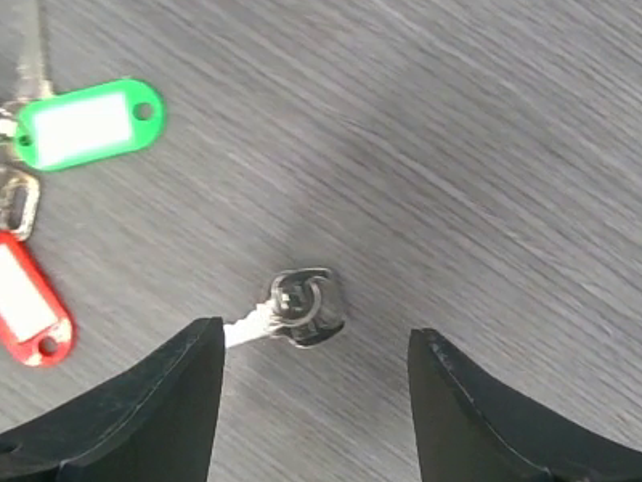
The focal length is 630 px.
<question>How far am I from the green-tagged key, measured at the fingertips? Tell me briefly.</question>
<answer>I estimate 10.3 cm.</answer>
